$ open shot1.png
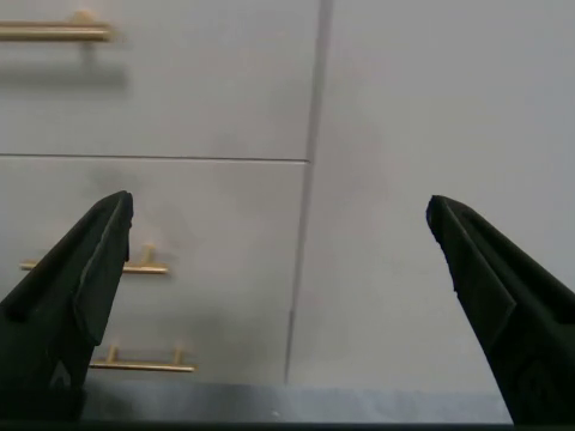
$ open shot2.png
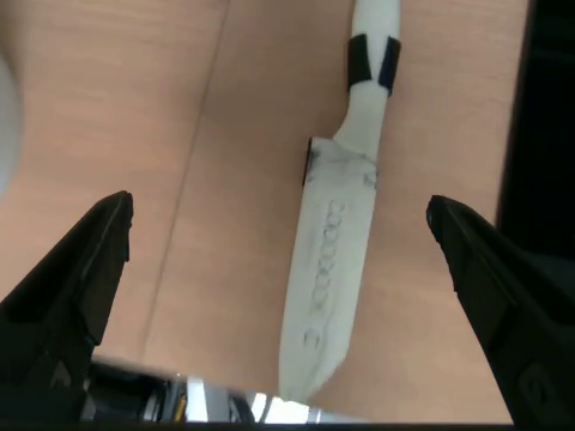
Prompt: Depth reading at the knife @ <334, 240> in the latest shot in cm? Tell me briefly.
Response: Approximately 22.7cm.

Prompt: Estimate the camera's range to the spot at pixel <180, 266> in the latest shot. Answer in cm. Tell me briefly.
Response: Its depth is about 23.3cm.

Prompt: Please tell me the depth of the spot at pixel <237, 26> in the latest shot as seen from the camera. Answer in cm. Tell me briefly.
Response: 25.3cm from the camera.

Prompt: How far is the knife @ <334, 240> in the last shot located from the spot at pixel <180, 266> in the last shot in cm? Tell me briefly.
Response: approx 9.3cm

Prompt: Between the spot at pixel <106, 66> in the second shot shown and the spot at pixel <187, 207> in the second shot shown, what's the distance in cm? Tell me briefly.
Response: Somewhere around 10.8cm.

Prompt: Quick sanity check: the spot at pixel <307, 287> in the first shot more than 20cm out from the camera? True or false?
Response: true

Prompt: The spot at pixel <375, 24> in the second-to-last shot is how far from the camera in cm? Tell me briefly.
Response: 25.0cm.

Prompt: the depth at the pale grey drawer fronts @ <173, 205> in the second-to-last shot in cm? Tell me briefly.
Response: Close to 35.7cm.

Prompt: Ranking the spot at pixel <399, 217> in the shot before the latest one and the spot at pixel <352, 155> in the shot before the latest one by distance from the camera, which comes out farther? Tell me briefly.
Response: The spot at pixel <399, 217> in the shot before the latest one, it's more distant.

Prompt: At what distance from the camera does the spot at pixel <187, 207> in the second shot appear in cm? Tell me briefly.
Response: Estimated at 23.7cm.

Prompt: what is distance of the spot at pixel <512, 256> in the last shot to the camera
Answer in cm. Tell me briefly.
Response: Roughly 9.8cm from the viewpoint.

